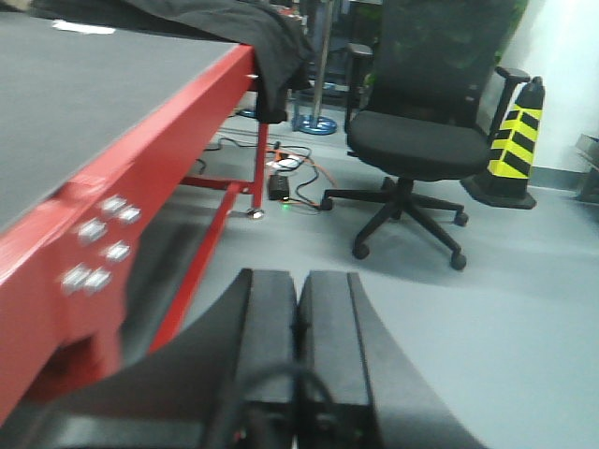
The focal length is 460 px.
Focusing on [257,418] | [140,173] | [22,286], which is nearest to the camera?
[257,418]

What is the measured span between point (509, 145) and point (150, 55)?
194.0 centimetres

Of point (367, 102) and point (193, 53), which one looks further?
point (367, 102)

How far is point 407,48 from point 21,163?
157.5cm

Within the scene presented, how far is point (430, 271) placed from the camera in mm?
1743

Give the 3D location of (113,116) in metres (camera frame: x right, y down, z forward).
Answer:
(-0.222, -0.109, 0.586)

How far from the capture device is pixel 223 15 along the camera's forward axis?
1.072 meters

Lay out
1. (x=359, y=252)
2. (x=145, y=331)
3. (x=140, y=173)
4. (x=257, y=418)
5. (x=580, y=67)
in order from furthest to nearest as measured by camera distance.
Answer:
(x=580, y=67)
(x=359, y=252)
(x=145, y=331)
(x=140, y=173)
(x=257, y=418)

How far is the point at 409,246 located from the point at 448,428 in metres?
1.891

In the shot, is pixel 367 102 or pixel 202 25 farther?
pixel 367 102

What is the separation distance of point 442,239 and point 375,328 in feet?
6.014

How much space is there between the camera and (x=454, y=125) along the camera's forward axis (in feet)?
5.961

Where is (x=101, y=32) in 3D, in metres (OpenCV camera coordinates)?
(-0.405, -0.367, 1.001)

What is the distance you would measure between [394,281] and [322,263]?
26.6cm

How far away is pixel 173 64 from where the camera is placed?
868 mm

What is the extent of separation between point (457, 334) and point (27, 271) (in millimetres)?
1381

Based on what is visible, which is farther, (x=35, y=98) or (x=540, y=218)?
(x=540, y=218)

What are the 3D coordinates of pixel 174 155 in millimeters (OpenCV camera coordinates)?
(-159, -65, 637)

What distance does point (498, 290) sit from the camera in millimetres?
1686

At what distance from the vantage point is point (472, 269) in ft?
5.868

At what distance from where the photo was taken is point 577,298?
168.9 centimetres

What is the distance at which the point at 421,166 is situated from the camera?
1.506 m

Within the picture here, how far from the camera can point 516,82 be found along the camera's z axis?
1657 mm
